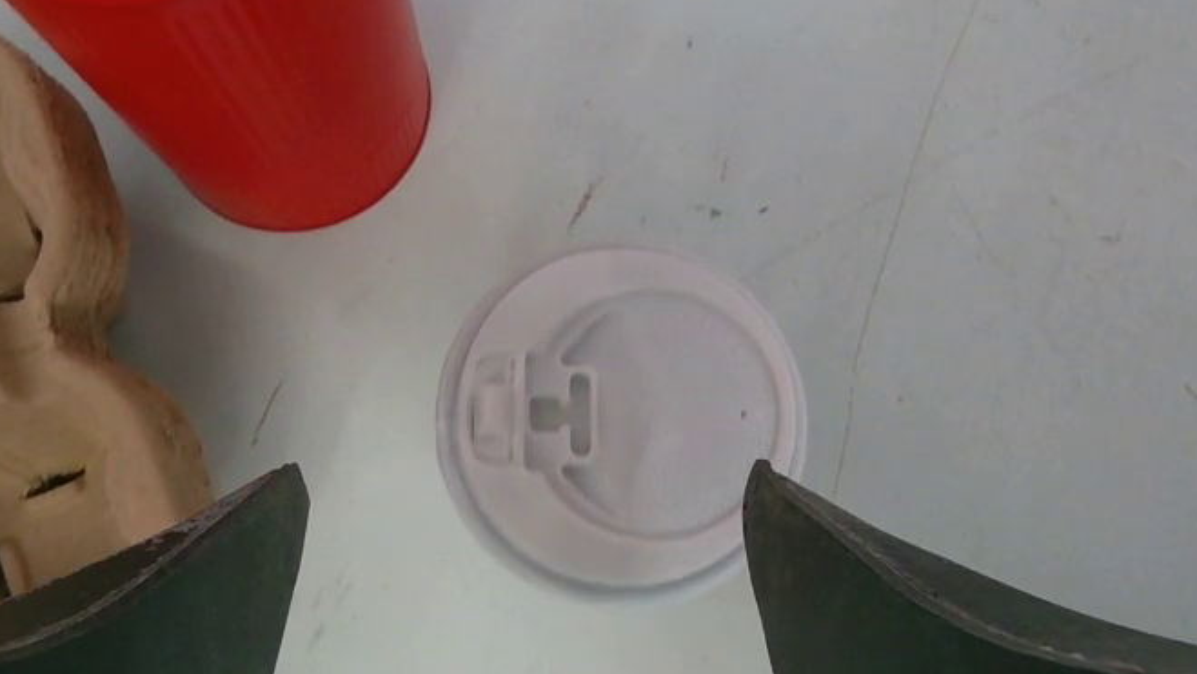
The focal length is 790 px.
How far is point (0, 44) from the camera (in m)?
0.23
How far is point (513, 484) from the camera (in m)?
0.18
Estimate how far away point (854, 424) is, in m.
0.28
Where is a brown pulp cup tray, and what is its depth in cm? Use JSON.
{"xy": [0, 464], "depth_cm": 23.4}
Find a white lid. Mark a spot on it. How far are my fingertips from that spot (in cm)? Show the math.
Where the fingertips would meet: pixel (521, 490), depth ≈ 14.9 cm
White lid: pixel (622, 382), depth ≈ 18.1 cm
Forward = object depth − fingertip depth = 18.1 − 14.9 = 3.2 cm
Right of the fingertips ≈ 2.3 cm
Down from the fingertips ≈ -2.1 cm
Distance = √(forward² + right² + down²) = √(3.2² + 2.3² + (-2.1)²) = 4.5 cm
